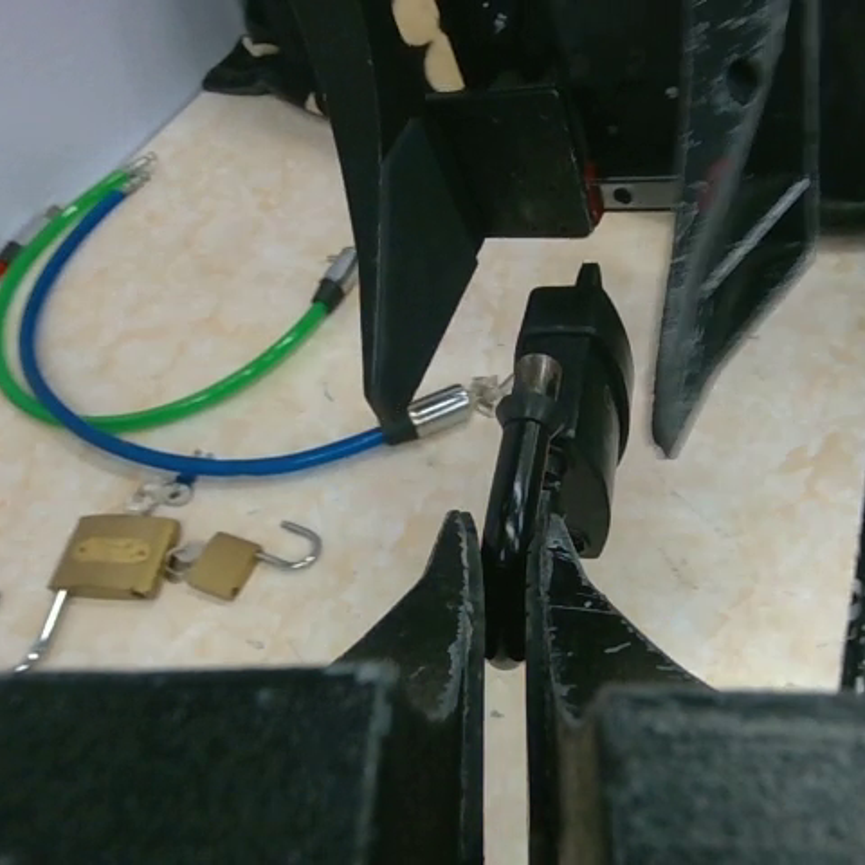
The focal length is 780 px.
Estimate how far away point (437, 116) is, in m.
0.218
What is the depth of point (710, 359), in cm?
18.1
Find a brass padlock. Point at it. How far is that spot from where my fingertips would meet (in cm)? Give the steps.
Where the fingertips would meet: pixel (509, 533), depth ≈ 14.9 cm
Brass padlock: pixel (112, 563), depth ≈ 46.7 cm
Forward = object depth - fingertip depth = 46.7 - 14.9 = 31.8 cm
Right of the fingertips ≈ -23.9 cm
Down from the fingertips ≈ 5.9 cm
Straight-line distance = sqrt(forward^2 + right^2 + down^2) = sqrt(31.8^2 + (-23.9)^2 + 5.9^2) = 40.2 cm
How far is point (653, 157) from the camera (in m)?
0.218
